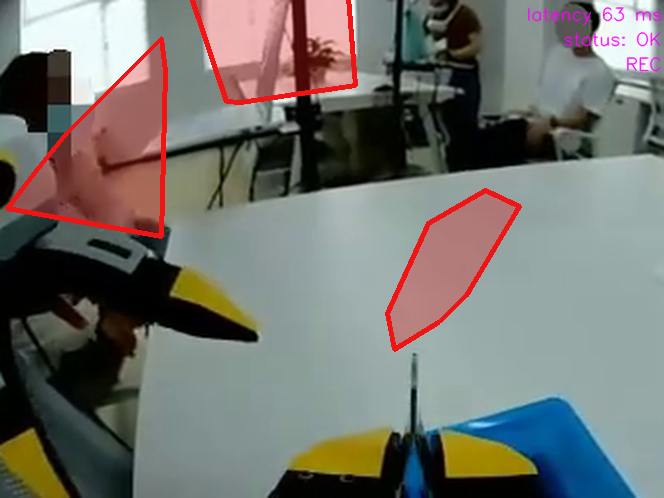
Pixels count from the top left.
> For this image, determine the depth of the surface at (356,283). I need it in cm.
45.7 cm
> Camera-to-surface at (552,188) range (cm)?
67.1 cm
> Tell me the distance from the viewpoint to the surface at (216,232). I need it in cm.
60.7 cm
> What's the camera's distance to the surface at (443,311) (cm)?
39.7 cm
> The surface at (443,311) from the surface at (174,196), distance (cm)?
304.0 cm
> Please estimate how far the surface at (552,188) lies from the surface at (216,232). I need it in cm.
57.6 cm
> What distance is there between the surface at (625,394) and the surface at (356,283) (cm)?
29.4 cm
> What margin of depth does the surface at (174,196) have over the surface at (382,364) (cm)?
274.5 cm
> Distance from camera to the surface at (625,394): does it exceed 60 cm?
no
